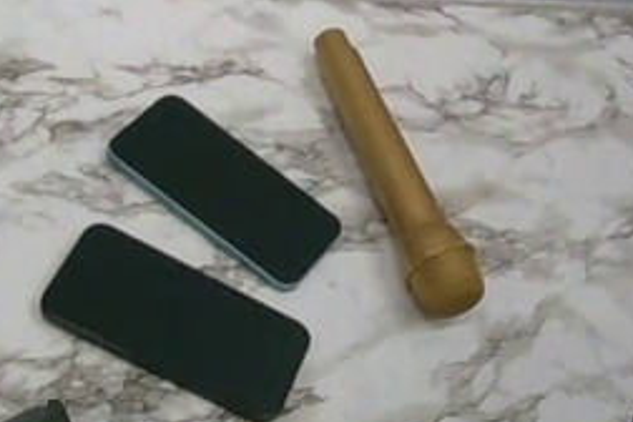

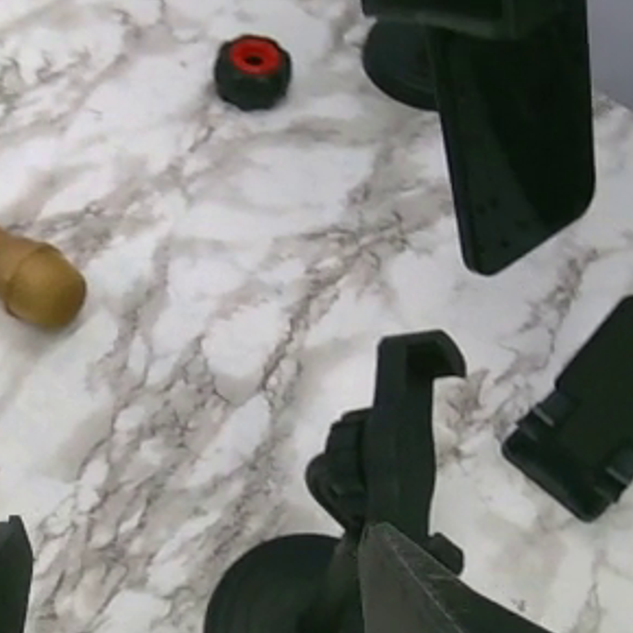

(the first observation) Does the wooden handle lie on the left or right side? right
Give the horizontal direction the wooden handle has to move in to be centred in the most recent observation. right
